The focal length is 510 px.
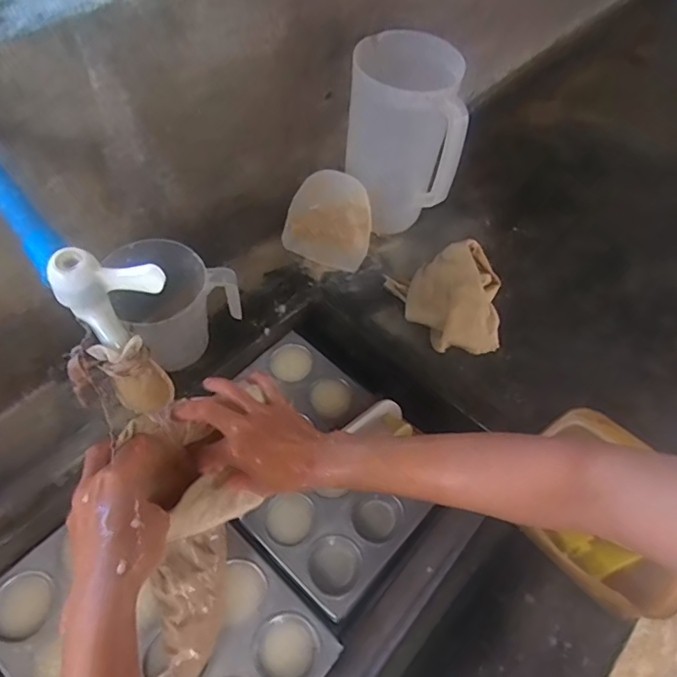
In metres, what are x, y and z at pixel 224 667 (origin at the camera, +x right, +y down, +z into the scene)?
(-0.121, 0.348, 0.537)

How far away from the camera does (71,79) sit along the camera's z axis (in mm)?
454

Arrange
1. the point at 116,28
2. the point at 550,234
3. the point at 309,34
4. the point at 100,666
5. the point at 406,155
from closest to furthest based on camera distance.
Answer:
the point at 100,666, the point at 116,28, the point at 309,34, the point at 406,155, the point at 550,234

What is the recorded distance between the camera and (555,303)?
793 mm

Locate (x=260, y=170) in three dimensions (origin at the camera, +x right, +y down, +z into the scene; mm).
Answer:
(-111, -237, 719)

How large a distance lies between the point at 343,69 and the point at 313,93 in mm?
53

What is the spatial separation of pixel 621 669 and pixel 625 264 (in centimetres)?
95.2

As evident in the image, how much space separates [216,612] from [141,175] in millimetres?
496

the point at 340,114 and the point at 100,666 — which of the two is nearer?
the point at 100,666

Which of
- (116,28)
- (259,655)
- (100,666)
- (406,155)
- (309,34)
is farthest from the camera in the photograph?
(406,155)

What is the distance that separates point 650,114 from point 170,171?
1012 mm

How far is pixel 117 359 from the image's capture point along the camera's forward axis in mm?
318

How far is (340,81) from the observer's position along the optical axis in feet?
2.352

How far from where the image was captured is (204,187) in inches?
26.12

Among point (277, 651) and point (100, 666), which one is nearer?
point (100, 666)

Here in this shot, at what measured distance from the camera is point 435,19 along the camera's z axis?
31.93 inches

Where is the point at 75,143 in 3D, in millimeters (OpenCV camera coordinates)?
(-258, -191, 497)

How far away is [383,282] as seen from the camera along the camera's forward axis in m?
0.777

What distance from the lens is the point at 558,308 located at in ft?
2.567

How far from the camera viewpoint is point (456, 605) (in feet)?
1.814

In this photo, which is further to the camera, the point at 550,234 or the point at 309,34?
the point at 550,234

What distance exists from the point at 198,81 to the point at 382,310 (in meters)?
0.381

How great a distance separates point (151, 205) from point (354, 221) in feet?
1.033
